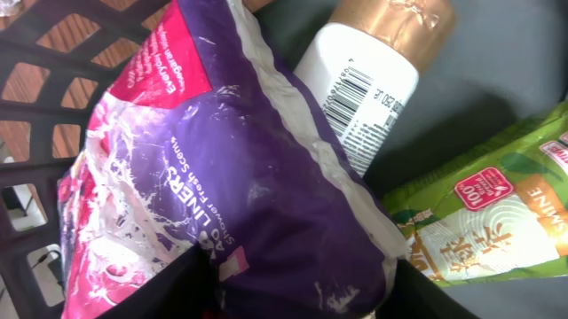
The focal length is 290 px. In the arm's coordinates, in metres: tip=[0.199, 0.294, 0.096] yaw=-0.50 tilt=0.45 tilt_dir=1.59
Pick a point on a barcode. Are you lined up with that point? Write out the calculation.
Barcode: at (350, 92)
Going straight down, the gripper lands at: (282, 262)
Gap right in the picture ~ 0.020 m
Gap up in the picture ~ 0.060 m
Picture right, in the arm's axes = (cos(yaw), sin(yaw)) = (cos(-0.50), sin(-0.50)) = (0.878, -0.479)
Picture up, in the arm's axes = (-sin(yaw), cos(yaw)) = (0.479, 0.878)
Move = gap right * picture right + gap up * picture up = 0.020 * (0.878, -0.479) + 0.060 * (0.479, 0.878) = (0.046, 0.043) m
Target = tip + move = (0.199, 0.294) + (0.046, 0.043) = (0.245, 0.337) m
Length of the move = sqrt(0.046**2 + 0.043**2) = 0.063 m
Lined up (within 0.02 m)? 0.063 >= 0.02, so no
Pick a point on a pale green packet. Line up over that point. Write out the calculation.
Pale green packet: at (480, 213)
Going straight down, the gripper lands at: (282, 262)
Gap right in the picture ~ 0.064 m
Gap up in the picture ~ 0.016 m
Picture right, in the arm's axes = (cos(yaw), sin(yaw)) = (cos(-0.50), sin(-0.50)) = (0.878, -0.479)
Picture up, in the arm's axes = (-sin(yaw), cos(yaw)) = (0.479, 0.878)
Move = gap right * picture right + gap up * picture up = 0.064 * (0.878, -0.479) + 0.016 * (0.479, 0.878) = (0.064, -0.017) m
Target = tip + move = (0.199, 0.294) + (0.064, -0.017) = (0.263, 0.277) m
Length of the move = sqrt(0.064**2 + (-0.017)**2) = 0.066 m
Already lined up (within 0.02 m)? 0.066 >= 0.02, so no
